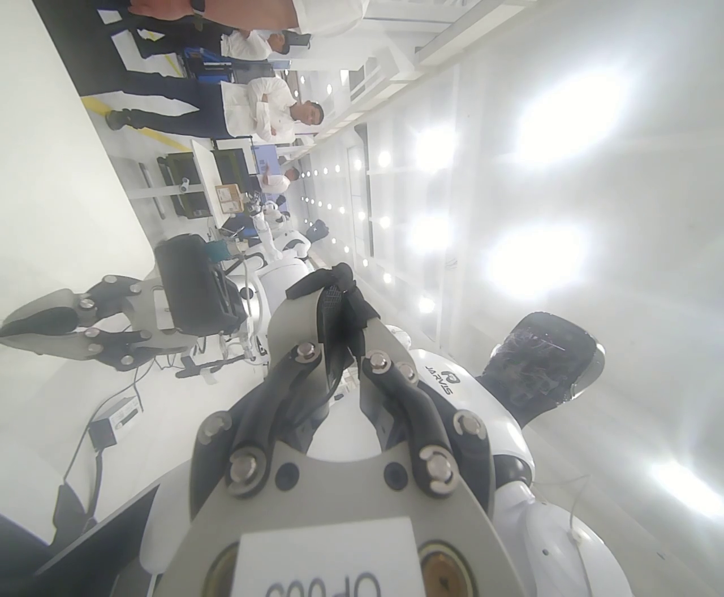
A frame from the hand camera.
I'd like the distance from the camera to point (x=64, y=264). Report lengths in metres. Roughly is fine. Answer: That's 0.37 m.
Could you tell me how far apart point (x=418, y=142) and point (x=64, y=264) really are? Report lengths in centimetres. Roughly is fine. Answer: Close to 539 cm.
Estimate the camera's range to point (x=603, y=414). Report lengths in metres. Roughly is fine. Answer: I'd estimate 3.24 m.
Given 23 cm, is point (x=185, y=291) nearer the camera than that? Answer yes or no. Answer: yes
